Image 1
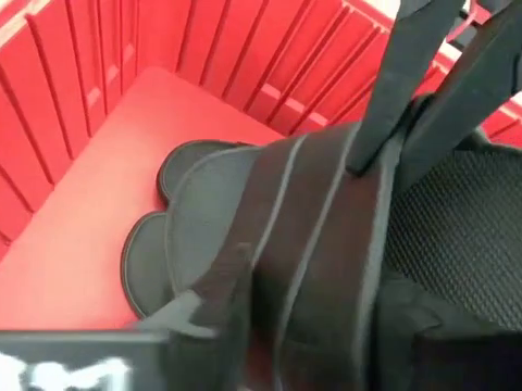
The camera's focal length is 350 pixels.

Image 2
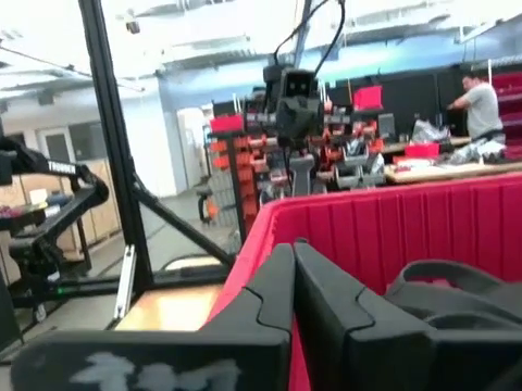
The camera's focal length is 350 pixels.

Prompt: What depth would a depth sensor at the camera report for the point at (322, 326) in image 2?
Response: 2.8 in

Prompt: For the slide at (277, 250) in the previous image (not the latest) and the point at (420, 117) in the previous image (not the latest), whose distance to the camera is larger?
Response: the slide at (277, 250) in the previous image (not the latest)

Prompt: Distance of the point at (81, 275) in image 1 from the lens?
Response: 12.7 in

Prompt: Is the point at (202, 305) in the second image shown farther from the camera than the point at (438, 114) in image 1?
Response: yes

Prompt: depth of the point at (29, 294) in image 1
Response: 11.9 in

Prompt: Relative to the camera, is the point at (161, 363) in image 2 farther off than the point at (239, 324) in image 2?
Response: no

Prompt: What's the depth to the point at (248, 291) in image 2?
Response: 2.8 in

